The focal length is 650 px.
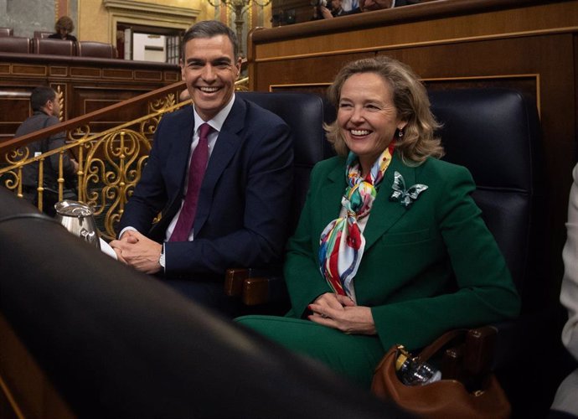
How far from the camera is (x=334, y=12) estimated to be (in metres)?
5.52

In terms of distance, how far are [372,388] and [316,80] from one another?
4.58 feet

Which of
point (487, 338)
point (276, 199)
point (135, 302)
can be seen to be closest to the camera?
point (135, 302)

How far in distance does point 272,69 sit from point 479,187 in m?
1.27

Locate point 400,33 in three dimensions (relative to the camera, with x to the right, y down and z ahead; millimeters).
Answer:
(355, -556, 2057)

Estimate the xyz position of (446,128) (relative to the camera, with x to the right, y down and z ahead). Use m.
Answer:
(0.40, -0.20, 1.64)

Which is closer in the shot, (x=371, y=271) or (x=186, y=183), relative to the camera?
(x=371, y=271)

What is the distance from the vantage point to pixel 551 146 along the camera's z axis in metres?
1.68

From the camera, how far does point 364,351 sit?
4.73 feet

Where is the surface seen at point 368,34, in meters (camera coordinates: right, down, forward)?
(0.27, -0.59, 2.18)

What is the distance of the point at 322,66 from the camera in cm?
237

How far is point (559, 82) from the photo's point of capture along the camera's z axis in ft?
5.43

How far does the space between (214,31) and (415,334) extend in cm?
114

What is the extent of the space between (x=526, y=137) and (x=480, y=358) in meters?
0.53

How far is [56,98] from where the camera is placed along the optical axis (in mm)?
4691

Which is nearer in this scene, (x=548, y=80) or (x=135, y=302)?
(x=135, y=302)

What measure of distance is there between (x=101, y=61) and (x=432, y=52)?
6.47 metres

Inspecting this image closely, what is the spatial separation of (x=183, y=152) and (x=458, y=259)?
96cm

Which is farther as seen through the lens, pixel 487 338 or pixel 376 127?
pixel 376 127

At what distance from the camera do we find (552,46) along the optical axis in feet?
5.48

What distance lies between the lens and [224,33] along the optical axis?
79.7 inches

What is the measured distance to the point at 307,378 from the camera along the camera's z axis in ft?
0.95

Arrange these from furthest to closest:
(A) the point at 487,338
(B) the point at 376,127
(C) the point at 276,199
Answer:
(C) the point at 276,199
(B) the point at 376,127
(A) the point at 487,338
